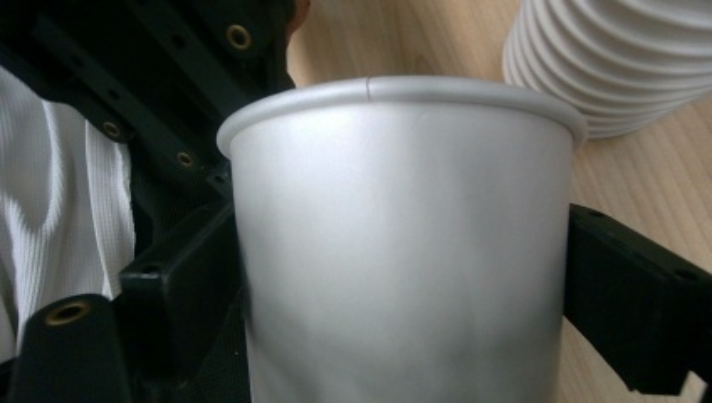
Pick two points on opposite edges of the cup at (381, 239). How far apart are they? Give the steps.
Actual span ~ 6.9 cm
Edge pixels: (239, 239), (566, 239)
Span in the image = 566 - 239 = 327 px
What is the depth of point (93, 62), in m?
0.093
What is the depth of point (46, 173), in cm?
23.3
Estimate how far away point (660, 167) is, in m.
0.180
